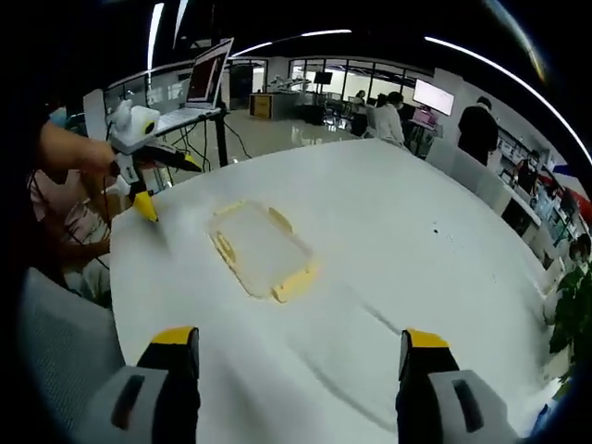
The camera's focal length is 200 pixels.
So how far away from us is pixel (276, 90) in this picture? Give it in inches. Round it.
About 160 in.
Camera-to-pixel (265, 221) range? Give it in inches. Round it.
About 13 in.
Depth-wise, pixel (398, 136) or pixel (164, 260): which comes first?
Pixel (164, 260).
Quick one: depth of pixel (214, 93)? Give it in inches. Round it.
About 16 in.
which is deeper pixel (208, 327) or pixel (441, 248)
Pixel (441, 248).
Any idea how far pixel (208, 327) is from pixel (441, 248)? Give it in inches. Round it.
About 17 in.
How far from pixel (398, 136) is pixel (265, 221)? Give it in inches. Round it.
About 87 in.
